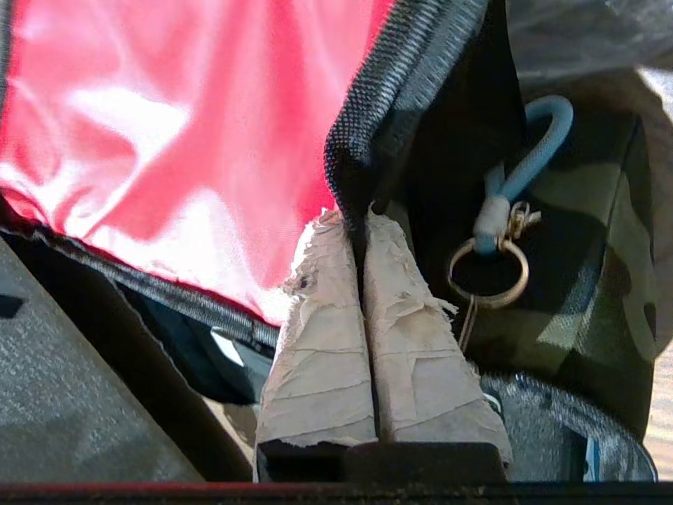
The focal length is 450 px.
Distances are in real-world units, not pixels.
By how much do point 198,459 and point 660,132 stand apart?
967 mm

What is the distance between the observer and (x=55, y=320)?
665 mm

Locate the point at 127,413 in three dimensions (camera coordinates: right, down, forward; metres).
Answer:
(-0.371, 0.286, 0.779)

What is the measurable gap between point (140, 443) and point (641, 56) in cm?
88.7

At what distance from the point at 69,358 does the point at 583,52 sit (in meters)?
0.760

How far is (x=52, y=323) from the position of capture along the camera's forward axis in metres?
0.661

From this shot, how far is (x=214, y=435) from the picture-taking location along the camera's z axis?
97.2cm

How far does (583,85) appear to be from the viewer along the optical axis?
0.852 ft

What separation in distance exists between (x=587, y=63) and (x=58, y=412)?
797 mm

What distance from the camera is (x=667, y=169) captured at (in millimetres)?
264

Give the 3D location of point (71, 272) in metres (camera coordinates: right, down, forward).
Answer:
(-0.429, 0.032, 0.707)

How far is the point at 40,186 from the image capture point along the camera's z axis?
0.773 ft

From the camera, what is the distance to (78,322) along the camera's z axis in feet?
2.368

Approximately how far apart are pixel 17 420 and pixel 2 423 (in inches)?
0.77

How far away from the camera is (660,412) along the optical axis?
367 millimetres

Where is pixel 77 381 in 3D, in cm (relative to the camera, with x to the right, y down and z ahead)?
(-41.8, 20.8, 70.2)

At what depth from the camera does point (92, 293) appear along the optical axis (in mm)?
748
